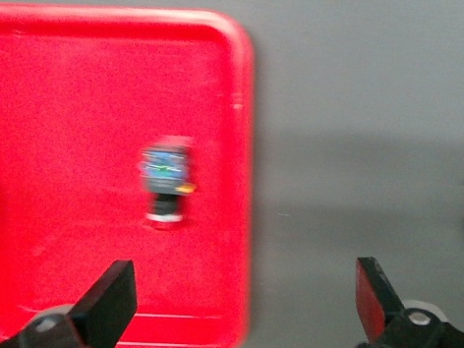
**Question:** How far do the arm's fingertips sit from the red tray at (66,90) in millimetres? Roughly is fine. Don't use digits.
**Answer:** two hundred seventy-nine millimetres

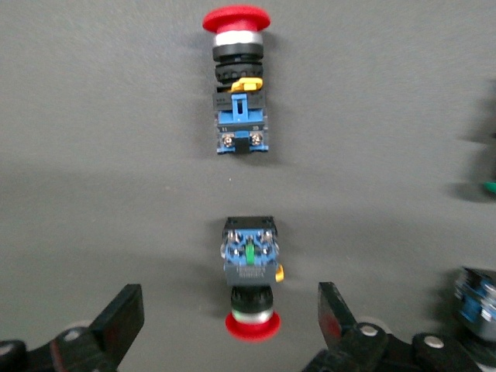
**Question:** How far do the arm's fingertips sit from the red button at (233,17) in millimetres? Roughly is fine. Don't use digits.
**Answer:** one hundred fifty-four millimetres

